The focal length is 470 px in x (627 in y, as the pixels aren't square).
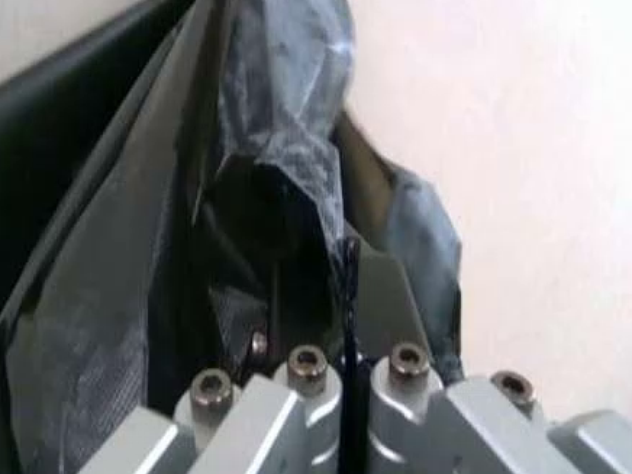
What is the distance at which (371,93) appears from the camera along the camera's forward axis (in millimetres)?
354

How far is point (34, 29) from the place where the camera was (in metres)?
0.222

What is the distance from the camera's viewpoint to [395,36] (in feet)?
1.136

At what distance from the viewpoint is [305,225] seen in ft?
0.392

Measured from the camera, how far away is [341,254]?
0.121 m

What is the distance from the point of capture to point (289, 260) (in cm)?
12.0

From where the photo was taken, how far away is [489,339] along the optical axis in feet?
1.866

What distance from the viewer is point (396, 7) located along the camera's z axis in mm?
337

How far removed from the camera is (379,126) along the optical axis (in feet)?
1.215
